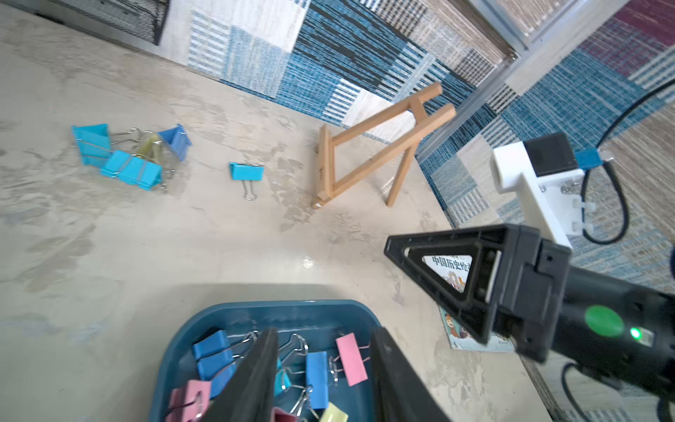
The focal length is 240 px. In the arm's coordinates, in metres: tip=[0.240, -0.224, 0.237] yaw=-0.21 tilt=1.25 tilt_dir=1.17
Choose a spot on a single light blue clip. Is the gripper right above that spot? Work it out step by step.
Single light blue clip: at (246, 171)
Going straight down, the gripper lands at: (217, 393)
Error right in the picture ≈ -0.039 m (as if seen from straight overhead; perspective puts the point's pixel right of the landing spot)
Error up in the picture ≈ 0.271 m
Picture right, in the arm's axes = (cos(yaw), sin(yaw)) = (cos(-0.21), sin(-0.21)) = (0.978, -0.208)
Picture up, in the arm's axes = (-sin(yaw), cos(yaw)) = (0.208, 0.978)
Move = error right × picture right + error up × picture up = -0.039 × (0.978, -0.208) + 0.271 × (0.208, 0.978) = (0.018, 0.273) m
New position = tip + move = (0.240, -0.224) + (0.018, 0.273) = (0.258, 0.049) m
Distance to move = √(0.018² + 0.273²) = 0.274 m
Lined up (within 0.02 m)? 0.274 ≥ 0.02, so no
